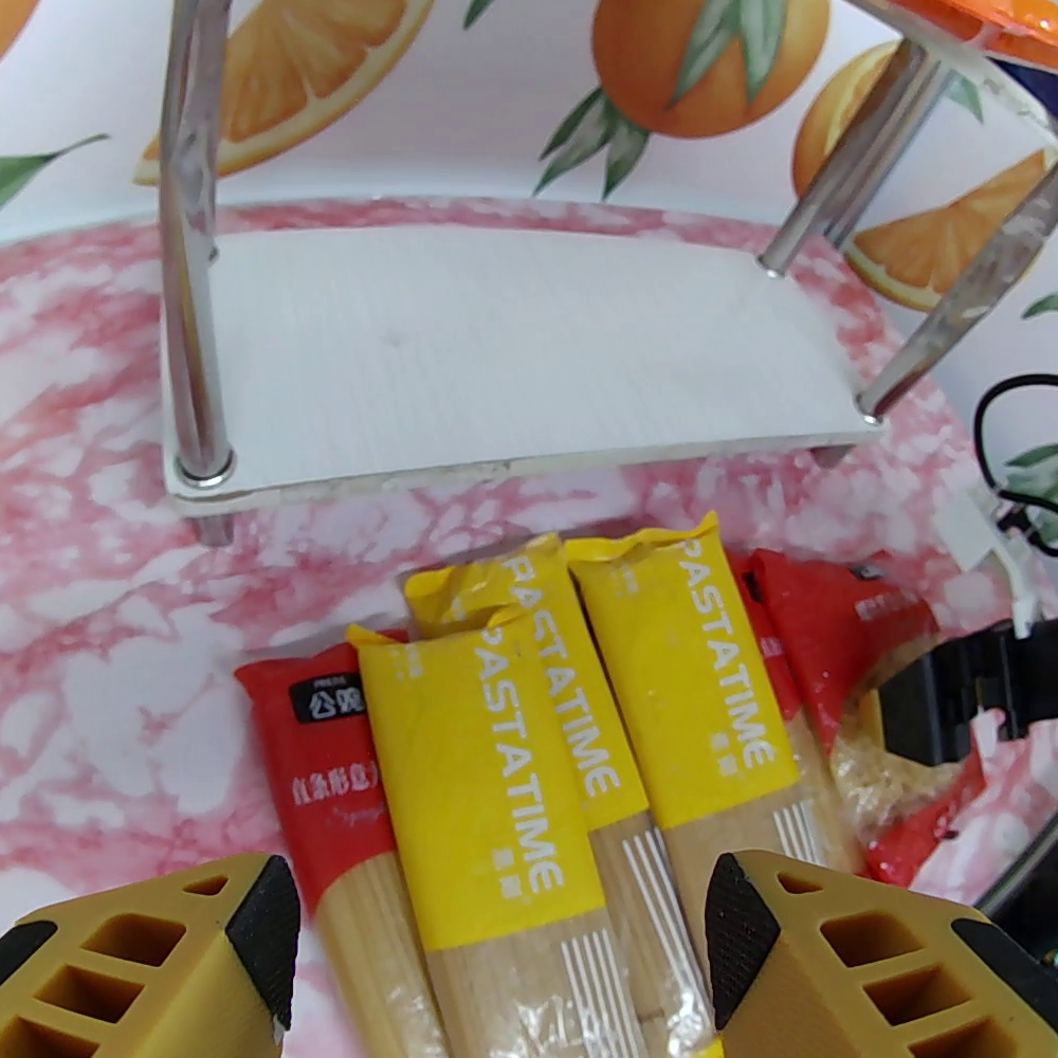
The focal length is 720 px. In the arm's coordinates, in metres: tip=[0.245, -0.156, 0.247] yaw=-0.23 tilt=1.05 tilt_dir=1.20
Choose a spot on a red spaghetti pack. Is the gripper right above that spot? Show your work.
Red spaghetti pack: pixel (339, 798)
Going straight down, the gripper lands at: (345, 912)
Gap right in the image ≈ -0.005 m
Gap up in the image ≈ 0.051 m
Image right, in the arm's axes = (cos(yaw), sin(yaw)) = (cos(-0.23), sin(-0.23)) = (0.974, -0.228)
Image up, in the arm's axes = (-sin(yaw), cos(yaw)) = (0.228, 0.974)
Move = gap right * image right + gap up * image up = -0.005 * (0.974, -0.228) + 0.051 * (0.228, 0.974) = (0.007, 0.051) m
New position = tip + move = (0.245, -0.156) + (0.007, 0.051) = (0.252, -0.105) m
Distance to move = sqrt(0.007^2 + 0.051^2) = 0.051 m
Lined up (within 0.02 m)? 0.051 >= 0.02, so no
